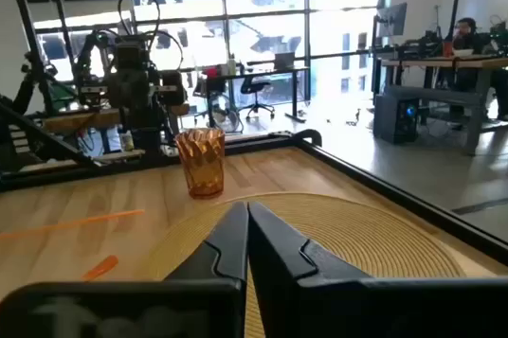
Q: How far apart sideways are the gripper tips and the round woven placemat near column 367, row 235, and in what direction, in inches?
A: right: 7.1 in
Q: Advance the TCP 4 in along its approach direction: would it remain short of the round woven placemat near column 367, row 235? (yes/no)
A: yes
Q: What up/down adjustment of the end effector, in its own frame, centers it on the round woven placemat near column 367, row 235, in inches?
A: down: 6.8 in
